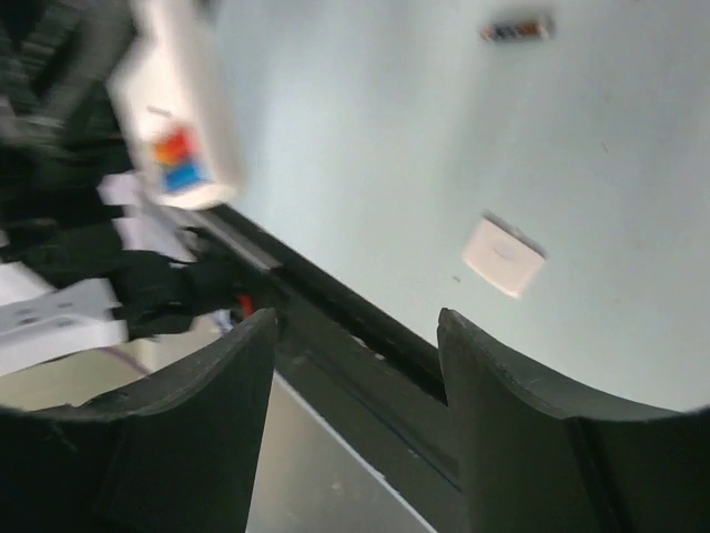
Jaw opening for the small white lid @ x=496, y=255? About 0.049 m across.
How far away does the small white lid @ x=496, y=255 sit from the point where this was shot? I'd estimate 0.292 m.
